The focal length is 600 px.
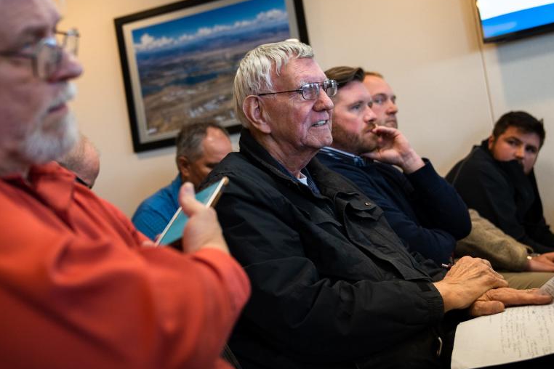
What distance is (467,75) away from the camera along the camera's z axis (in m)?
3.29

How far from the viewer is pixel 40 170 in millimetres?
963

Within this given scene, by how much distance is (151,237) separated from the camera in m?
2.71

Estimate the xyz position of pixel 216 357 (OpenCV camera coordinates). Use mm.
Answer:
(-85, 244, 857)

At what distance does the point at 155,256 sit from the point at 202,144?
7.33 ft

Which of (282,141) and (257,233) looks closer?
(257,233)

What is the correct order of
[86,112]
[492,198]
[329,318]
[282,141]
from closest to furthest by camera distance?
[329,318]
[282,141]
[492,198]
[86,112]

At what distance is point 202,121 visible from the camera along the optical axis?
11.7 feet

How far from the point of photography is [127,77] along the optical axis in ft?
12.6

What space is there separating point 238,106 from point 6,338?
51.8 inches

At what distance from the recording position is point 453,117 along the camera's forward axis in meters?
3.33

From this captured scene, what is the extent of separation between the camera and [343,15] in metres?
3.49

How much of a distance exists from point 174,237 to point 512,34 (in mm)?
2688

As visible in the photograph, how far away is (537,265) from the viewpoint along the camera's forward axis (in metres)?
2.65

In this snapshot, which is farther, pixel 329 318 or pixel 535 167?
pixel 535 167

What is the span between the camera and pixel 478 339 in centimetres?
139

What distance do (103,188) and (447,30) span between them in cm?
232

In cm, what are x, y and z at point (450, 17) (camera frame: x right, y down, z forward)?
(96, -92, 331)

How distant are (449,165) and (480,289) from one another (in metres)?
1.77

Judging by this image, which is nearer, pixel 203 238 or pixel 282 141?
pixel 203 238

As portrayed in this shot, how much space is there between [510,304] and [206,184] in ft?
2.90

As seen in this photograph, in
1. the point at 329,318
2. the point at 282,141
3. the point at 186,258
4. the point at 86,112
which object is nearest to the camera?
the point at 186,258

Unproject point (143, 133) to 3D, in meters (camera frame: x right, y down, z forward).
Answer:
(-0.84, -0.32, 3.81)
